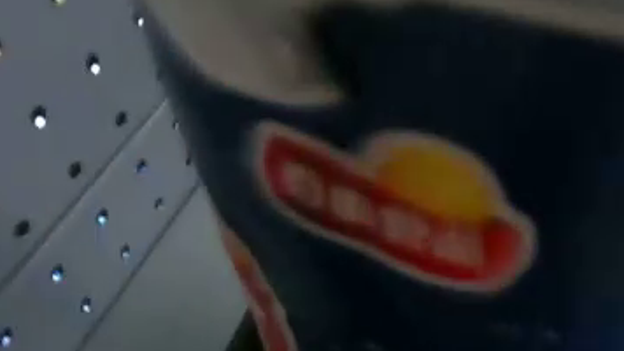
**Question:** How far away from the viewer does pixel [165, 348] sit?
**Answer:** 21.3 cm.

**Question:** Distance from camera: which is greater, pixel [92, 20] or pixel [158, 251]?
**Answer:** Pixel [158, 251].

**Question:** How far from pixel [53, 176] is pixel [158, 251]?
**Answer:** 5.9 cm.

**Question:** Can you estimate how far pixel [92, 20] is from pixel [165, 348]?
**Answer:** 11.2 cm.

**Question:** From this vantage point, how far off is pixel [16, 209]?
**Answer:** 18.4 cm.

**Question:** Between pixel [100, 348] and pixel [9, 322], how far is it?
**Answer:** 3.6 cm.

